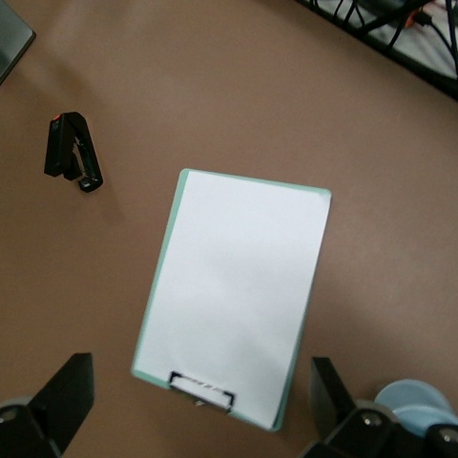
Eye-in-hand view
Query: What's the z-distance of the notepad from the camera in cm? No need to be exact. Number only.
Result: 49
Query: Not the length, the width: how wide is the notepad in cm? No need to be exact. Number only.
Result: 22
